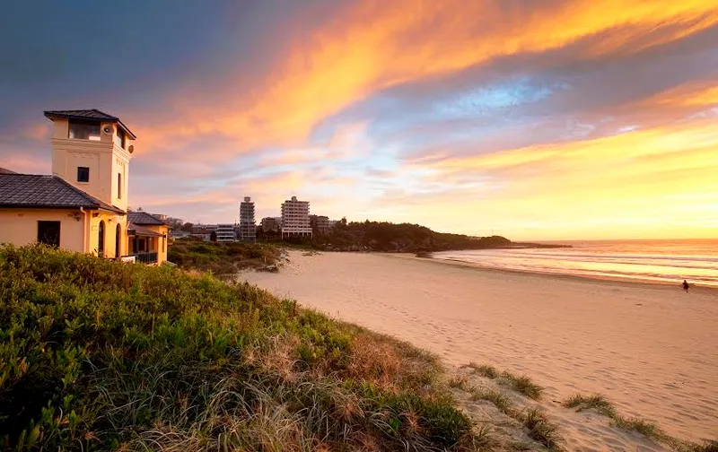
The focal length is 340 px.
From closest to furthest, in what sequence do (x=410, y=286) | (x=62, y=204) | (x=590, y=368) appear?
(x=590, y=368) → (x=62, y=204) → (x=410, y=286)

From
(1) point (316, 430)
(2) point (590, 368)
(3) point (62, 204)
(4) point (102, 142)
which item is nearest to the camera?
(1) point (316, 430)

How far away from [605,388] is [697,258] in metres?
49.0

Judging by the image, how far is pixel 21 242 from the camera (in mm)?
12547

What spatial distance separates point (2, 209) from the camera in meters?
12.6

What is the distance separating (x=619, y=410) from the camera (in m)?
5.31

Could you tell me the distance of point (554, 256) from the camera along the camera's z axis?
5547 centimetres

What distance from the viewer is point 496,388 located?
5.54 meters

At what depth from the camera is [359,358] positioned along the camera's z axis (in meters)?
4.85

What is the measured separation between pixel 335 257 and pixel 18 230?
3813cm

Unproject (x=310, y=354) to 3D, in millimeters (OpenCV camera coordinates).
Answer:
(-622, 1669, 4406)

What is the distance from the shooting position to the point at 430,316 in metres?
12.5

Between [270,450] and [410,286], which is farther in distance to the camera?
[410,286]

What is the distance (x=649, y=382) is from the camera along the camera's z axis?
22.2ft

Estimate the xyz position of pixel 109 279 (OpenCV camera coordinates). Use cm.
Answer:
(-418, 90, 571)

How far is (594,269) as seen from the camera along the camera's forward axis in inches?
1272

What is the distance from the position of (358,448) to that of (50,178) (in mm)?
17436

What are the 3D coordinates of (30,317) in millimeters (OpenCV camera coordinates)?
(-3629, 1018, 3762)

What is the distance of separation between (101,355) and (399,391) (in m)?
3.30

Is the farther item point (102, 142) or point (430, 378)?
point (102, 142)

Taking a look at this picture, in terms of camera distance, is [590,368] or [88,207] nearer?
[590,368]

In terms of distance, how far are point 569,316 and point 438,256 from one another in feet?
156

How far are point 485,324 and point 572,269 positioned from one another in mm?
26525
